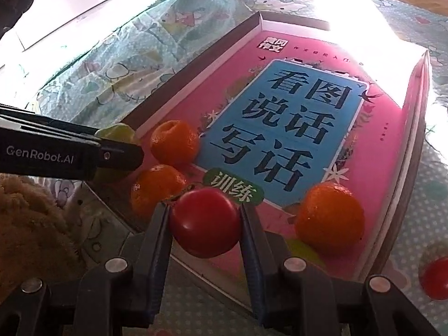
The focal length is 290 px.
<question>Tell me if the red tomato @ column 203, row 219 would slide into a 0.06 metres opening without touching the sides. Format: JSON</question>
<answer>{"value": true}</answer>
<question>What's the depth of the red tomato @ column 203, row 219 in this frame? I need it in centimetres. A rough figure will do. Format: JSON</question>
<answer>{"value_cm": 10}</answer>
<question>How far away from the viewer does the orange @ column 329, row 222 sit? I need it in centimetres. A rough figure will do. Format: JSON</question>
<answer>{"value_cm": 14}</answer>
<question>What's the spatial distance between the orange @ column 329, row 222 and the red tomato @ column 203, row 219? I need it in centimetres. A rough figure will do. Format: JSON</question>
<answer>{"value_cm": 8}</answer>
